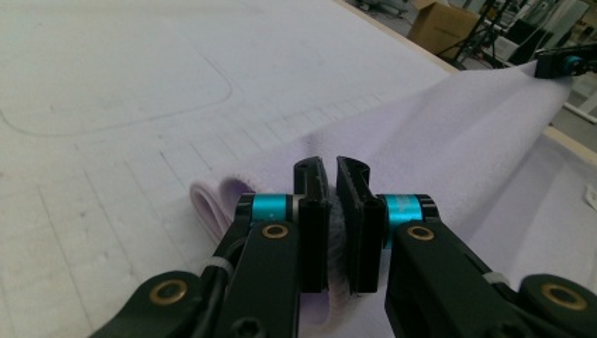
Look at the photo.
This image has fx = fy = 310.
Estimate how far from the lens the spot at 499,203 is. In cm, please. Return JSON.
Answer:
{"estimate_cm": 24.3}
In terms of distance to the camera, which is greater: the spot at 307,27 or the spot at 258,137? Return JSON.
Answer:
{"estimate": "spot at 307,27"}
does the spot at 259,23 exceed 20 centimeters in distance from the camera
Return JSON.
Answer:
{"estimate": true}
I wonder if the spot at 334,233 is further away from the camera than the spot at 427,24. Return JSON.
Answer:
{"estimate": false}
